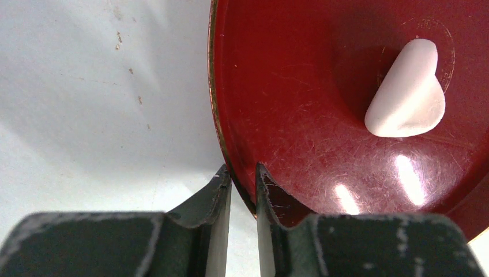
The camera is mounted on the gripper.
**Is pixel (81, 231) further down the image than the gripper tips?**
Yes.

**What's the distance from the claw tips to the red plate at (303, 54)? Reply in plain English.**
Measured at the fingertips, my distance to the red plate is 77 millimeters.

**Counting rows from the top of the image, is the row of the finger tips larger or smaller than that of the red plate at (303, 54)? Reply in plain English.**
The row number is larger for the finger tips.

